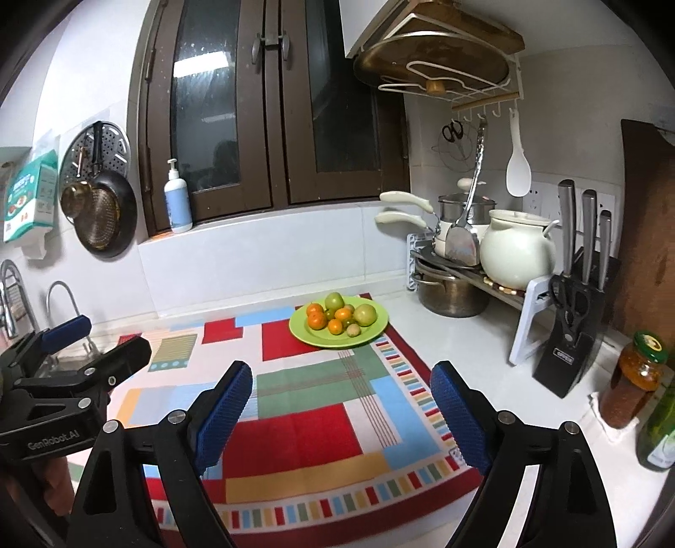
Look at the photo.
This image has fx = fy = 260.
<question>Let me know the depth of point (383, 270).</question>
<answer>727 mm, roughly.</answer>
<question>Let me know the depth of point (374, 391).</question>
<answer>392 mm, roughly.</answer>
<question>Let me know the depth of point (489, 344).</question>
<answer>471 mm, roughly.</answer>
